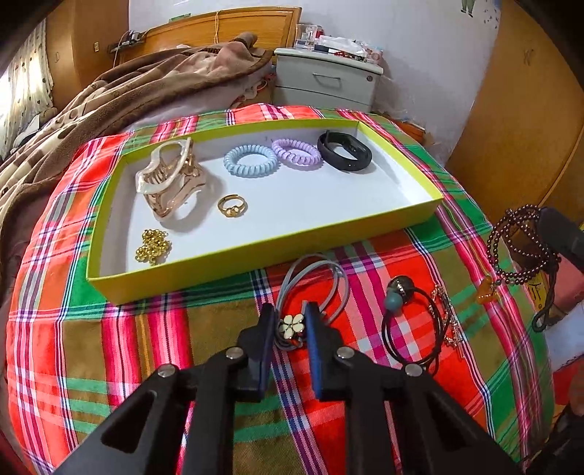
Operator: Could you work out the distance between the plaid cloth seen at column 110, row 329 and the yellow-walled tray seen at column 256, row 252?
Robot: Approximately 11.1 cm.
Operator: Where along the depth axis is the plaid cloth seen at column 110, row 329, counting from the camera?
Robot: Approximately 10.5 cm.
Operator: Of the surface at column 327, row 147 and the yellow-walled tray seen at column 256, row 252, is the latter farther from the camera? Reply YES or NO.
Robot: NO.
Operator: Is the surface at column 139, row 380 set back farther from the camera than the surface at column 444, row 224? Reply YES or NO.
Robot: NO.
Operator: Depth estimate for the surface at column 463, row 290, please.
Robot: Approximately 15.1 cm.
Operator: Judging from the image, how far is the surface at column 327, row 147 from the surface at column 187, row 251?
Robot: Approximately 17.0 cm.
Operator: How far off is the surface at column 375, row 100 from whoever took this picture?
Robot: Approximately 85.6 cm.
